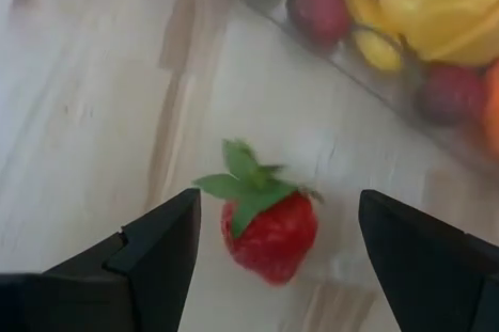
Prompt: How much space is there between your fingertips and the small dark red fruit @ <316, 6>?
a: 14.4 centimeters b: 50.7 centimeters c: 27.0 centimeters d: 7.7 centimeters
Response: d

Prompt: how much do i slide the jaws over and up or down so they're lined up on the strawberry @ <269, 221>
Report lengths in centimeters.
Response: Left 0.4 centimeters / down 0.8 centimeters.

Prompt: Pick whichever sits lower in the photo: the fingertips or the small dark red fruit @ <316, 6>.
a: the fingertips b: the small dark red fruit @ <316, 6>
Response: a

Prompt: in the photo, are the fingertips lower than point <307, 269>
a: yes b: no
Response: b

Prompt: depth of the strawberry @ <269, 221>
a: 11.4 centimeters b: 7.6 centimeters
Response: a

